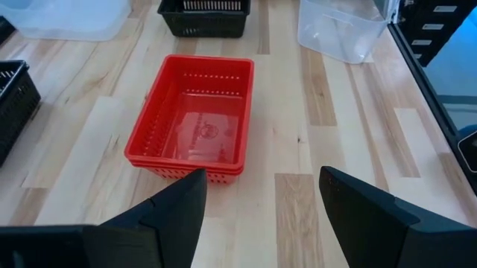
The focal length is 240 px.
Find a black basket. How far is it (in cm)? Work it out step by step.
Location: (196, 18)
Opposite edges: (164, 18), (245, 18)
Size in the image = 245 - 164 = 81 px
True size ≈ 14.0 cm
Depth = focal length · true size / size in the image = 240 · 14.0 / 81 = 41.5 cm
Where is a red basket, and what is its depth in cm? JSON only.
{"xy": [188, 138], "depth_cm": 31.8}
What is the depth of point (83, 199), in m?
0.279
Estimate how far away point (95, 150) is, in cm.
31.5
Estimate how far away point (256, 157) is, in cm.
31.0
